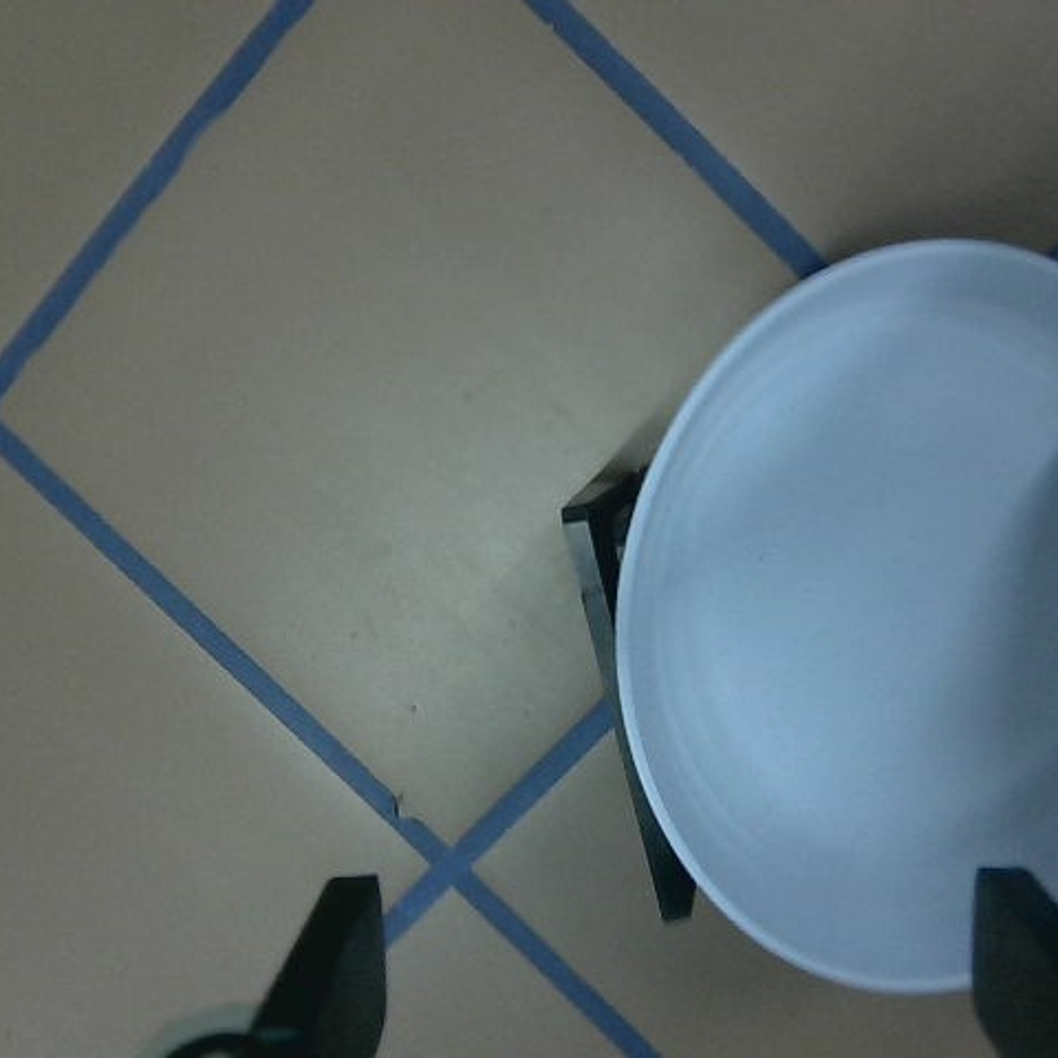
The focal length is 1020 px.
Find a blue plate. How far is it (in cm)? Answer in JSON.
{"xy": [918, 616], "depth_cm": 30.8}
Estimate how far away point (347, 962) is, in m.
0.127
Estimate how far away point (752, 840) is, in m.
0.295
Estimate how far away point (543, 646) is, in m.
0.340
